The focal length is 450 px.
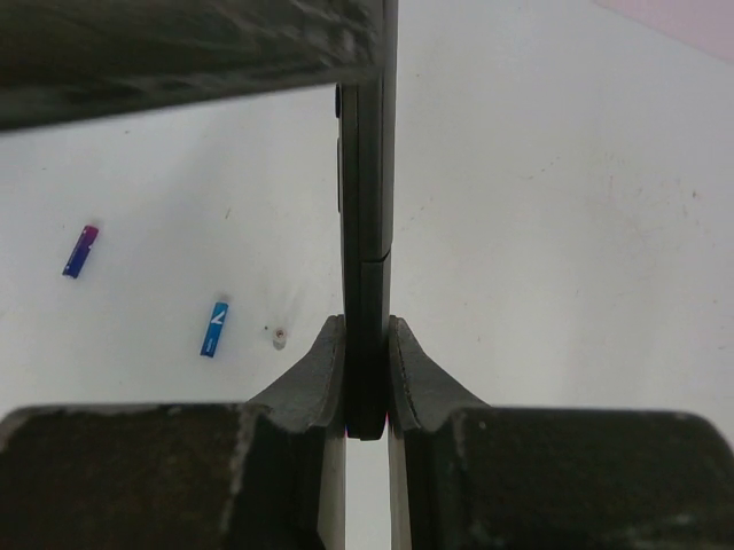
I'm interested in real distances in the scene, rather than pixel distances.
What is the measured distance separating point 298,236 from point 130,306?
0.476 feet

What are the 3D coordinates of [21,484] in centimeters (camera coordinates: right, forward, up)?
(-2.5, 3.1, -1.5)

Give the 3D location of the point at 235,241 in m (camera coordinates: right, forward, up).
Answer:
(-0.116, 0.381, 0.031)

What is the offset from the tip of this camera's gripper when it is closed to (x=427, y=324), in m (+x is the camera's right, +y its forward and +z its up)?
(0.049, 0.242, -0.024)

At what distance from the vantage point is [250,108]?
1.394 feet

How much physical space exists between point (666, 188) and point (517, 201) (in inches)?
7.51

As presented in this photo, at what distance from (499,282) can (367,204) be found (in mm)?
340

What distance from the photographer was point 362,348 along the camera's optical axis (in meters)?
0.112

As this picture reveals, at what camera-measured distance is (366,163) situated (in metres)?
0.097

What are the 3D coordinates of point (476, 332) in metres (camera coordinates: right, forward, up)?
(0.093, 0.397, -0.049)

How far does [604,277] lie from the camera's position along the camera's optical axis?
0.443 meters

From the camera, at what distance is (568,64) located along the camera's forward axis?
52.9 cm

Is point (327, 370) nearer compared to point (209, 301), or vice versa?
point (327, 370)

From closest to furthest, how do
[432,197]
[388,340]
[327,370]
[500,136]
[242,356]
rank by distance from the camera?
[327,370]
[388,340]
[242,356]
[432,197]
[500,136]

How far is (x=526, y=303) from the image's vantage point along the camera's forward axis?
41.7 centimetres

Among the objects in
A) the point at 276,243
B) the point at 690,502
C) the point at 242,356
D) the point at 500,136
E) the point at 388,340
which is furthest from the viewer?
the point at 500,136

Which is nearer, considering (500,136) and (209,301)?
(209,301)

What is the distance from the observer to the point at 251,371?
0.350 meters

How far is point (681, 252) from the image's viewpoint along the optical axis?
0.472 meters

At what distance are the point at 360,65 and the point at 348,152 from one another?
0.065 feet

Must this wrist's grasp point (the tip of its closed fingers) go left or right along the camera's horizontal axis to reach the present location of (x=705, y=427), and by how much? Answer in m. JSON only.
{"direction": "right", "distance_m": 0.027}

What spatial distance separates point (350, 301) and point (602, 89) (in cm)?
55.2

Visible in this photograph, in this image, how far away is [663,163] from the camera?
0.509m

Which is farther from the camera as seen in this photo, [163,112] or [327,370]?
[163,112]

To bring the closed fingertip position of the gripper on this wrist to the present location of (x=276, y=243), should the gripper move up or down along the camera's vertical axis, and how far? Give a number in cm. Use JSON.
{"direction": "up", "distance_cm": 4.6}

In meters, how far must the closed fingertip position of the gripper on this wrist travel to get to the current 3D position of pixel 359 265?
0.048

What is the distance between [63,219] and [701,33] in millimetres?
752
